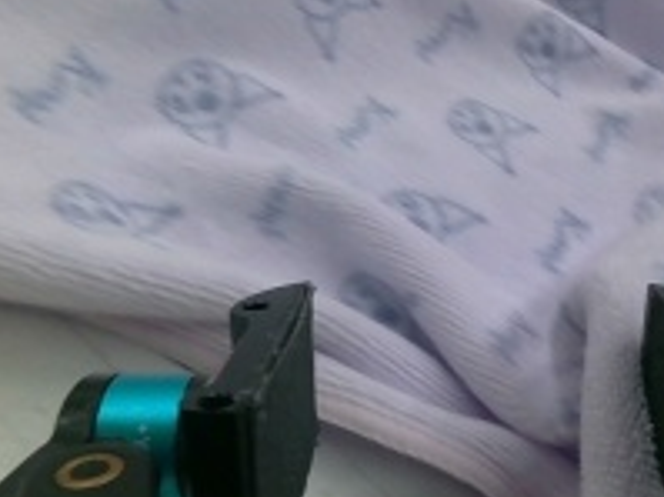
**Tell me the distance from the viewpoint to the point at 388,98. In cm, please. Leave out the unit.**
20.9

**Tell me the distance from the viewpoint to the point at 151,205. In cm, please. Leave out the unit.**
15.1

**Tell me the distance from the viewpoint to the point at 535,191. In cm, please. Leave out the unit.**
19.9

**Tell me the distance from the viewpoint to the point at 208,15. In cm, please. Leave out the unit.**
19.4

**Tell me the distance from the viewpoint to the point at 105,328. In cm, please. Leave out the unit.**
12.7

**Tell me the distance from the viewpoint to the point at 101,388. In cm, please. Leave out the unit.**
8.1

